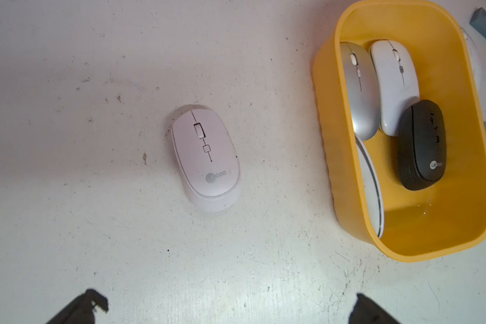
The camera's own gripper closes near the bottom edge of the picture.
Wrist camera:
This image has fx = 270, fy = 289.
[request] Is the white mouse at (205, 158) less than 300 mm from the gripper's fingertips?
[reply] Yes.
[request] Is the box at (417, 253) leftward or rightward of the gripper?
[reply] That's right.
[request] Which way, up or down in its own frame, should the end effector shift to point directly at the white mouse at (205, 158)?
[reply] Move the gripper down.
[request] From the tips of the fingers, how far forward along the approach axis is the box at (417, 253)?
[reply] That'd be 12.7 cm.
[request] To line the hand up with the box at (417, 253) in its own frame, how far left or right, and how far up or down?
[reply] It's 18.8 cm right and 9.9 cm down.
